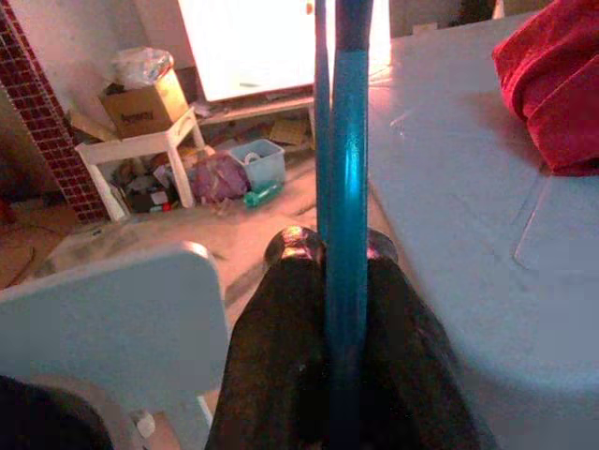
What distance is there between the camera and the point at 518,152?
8.13 inches

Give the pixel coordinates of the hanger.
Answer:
(342, 187)

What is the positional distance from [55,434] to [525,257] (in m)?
0.384

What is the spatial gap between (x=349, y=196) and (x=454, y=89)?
309 mm

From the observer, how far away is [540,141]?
0.628 ft

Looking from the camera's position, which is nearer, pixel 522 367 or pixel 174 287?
pixel 522 367

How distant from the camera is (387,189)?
0.202 metres

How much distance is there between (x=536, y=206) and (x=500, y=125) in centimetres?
10.4

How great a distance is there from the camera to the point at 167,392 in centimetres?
42.6

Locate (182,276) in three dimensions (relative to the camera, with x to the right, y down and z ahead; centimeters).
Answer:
(-12.2, 5.2, 38.6)

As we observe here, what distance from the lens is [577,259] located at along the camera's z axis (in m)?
0.133

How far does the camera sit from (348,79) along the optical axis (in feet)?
0.229

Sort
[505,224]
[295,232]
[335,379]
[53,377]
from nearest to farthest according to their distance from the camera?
[335,379] < [295,232] < [505,224] < [53,377]

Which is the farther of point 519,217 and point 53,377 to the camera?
point 53,377

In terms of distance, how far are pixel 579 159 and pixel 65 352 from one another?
44.0 cm

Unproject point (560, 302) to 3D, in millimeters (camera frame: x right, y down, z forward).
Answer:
(81, 24, 118)

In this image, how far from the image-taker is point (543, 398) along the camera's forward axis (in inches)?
3.74

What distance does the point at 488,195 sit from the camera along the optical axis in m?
0.177
